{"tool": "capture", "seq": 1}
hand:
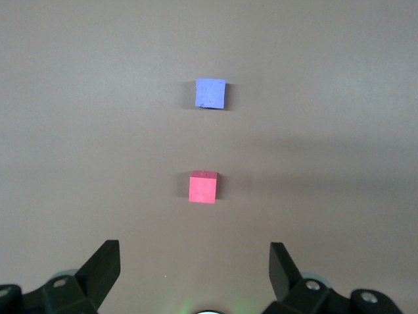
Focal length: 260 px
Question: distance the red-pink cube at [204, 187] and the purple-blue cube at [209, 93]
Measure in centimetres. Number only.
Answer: 20.8

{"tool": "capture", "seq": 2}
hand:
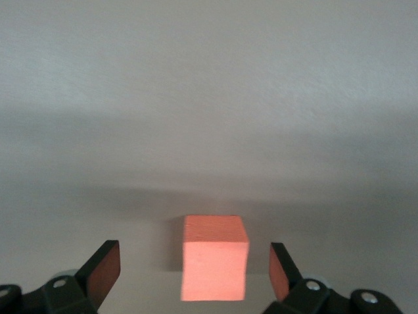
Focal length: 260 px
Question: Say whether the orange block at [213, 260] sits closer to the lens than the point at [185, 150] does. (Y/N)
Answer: Y

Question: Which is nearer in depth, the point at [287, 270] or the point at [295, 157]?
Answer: point at [287, 270]

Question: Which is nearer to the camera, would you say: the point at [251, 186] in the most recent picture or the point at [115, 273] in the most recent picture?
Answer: point at [115, 273] in the most recent picture

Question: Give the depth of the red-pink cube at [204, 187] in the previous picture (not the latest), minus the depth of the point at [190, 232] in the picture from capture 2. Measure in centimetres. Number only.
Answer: 33.4

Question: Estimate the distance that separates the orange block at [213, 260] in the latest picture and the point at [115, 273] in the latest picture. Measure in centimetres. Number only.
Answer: 10.9

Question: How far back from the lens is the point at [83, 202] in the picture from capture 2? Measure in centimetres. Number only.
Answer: 27.5

